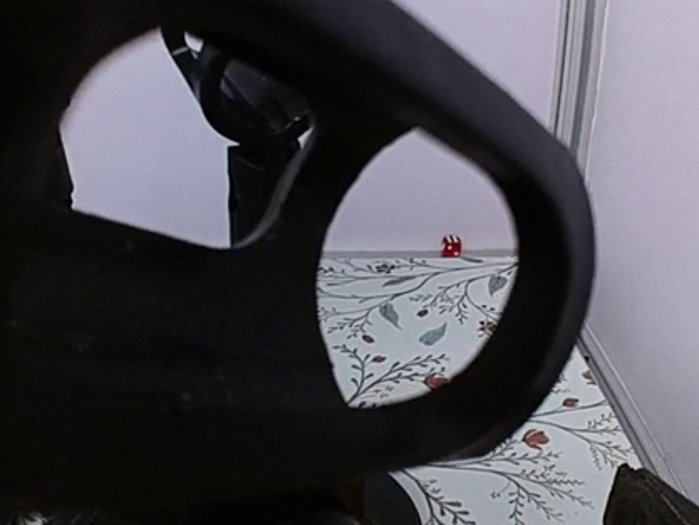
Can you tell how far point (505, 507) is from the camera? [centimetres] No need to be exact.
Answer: around 27 centimetres
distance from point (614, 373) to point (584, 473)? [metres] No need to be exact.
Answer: around 0.16 metres
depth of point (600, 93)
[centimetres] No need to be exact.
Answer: around 44 centimetres
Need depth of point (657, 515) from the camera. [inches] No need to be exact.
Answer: around 3 inches
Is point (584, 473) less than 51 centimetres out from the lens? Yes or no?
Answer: yes
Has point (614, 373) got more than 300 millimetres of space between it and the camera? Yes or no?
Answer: yes
